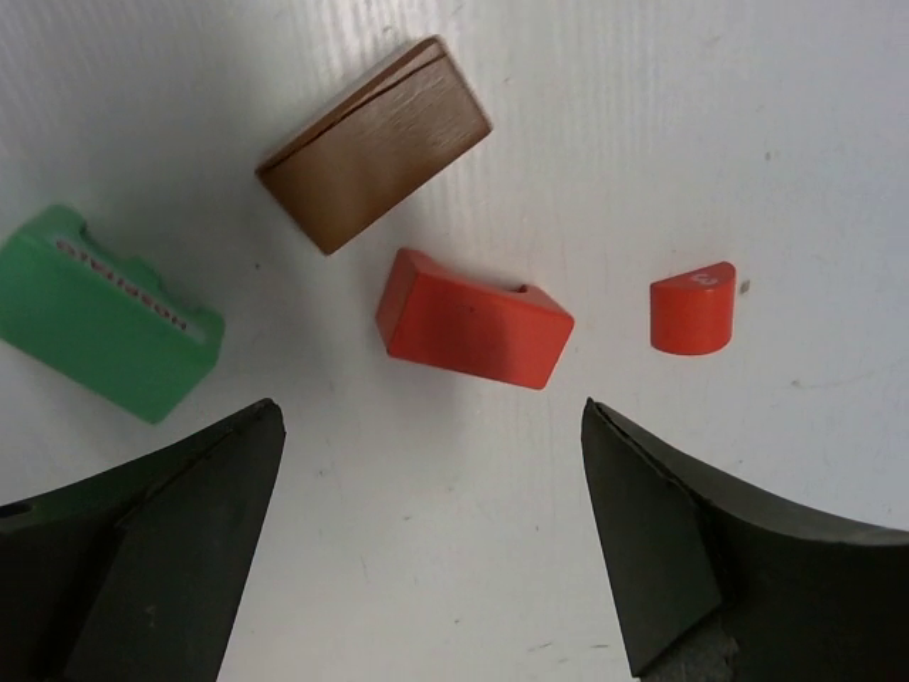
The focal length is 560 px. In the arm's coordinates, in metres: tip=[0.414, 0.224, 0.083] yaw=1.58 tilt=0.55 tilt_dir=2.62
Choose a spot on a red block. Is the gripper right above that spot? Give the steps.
Red block: at (446, 320)
Where the gripper would land: (403, 357)
Gap right in the image ≈ 0.014 m
Gap up in the image ≈ 0.012 m
Image right, in the arm's axes = (cos(yaw), sin(yaw)) = (cos(1.58), sin(1.58)) = (-0.009, 1.000)
Image up, in the arm's axes = (-sin(yaw), cos(yaw)) = (-1.000, -0.009)
Move = gap right × image right + gap up × image up = 0.014 × (-0.009, 1.000) + 0.012 × (-1.000, -0.009) = (-0.012, 0.014) m
Goal = tip + move = (0.414, 0.224) + (-0.012, 0.014) = (0.402, 0.238) m
Length of the move = √((-0.012)² + 0.014²) = 0.018 m
Lined up (within 0.02 m)? 0.018 < 0.02, so yes
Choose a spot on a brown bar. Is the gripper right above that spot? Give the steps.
Brown bar: at (367, 155)
Where the gripper would land: (403, 357)
Gap right in the image ≈ -0.008 m
Gap up in the image ≈ 0.063 m
Image right, in the arm's axes = (cos(yaw), sin(yaw)) = (cos(1.58), sin(1.58)) = (-0.009, 1.000)
Image up, in the arm's axes = (-sin(yaw), cos(yaw)) = (-1.000, -0.009)
Move = gap right × image right + gap up × image up = -0.008 × (-0.009, 1.000) + 0.063 × (-1.000, -0.009) = (-0.063, -0.009) m
Goal = tip + move = (0.414, 0.224) + (-0.063, -0.009) = (0.351, 0.215) m
Length of the move = √((-0.063)² + (-0.009)²) = 0.064 m
Lined up (within 0.02 m)? 0.064 ≥ 0.02, so no
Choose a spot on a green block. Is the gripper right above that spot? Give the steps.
Green block: at (90, 311)
Where the gripper would land: (403, 357)
Gap right in the image ≈ -0.085 m
Gap up in the image ≈ 0.025 m
Image right, in the arm's axes = (cos(yaw), sin(yaw)) = (cos(1.58), sin(1.58)) = (-0.009, 1.000)
Image up, in the arm's axes = (-sin(yaw), cos(yaw)) = (-1.000, -0.009)
Move = gap right × image right + gap up × image up = -0.085 × (-0.009, 1.000) + 0.025 × (-1.000, -0.009) = (-0.024, -0.085) m
Goal = tip + move = (0.414, 0.224) + (-0.024, -0.085) = (0.390, 0.139) m
Length of the move = √((-0.024)² + (-0.085)²) = 0.088 m
Lined up (within 0.02 m)? 0.088 ≥ 0.02, so no
